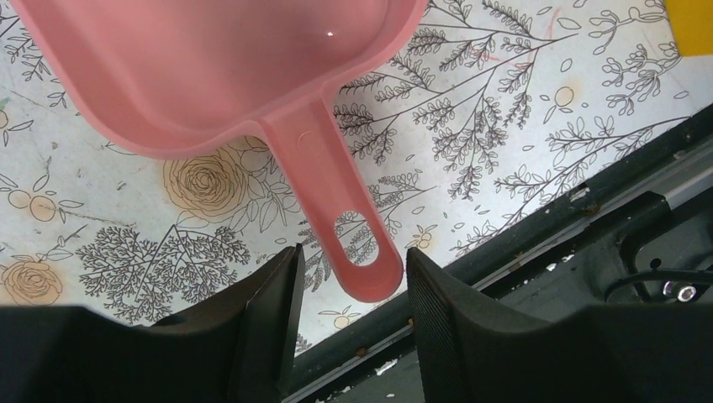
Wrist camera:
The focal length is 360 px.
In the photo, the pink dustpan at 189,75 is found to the left of the gripper.
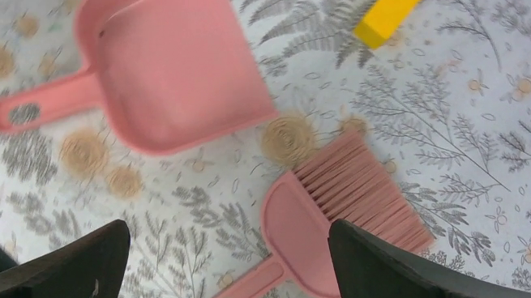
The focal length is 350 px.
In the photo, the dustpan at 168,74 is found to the left of the gripper.
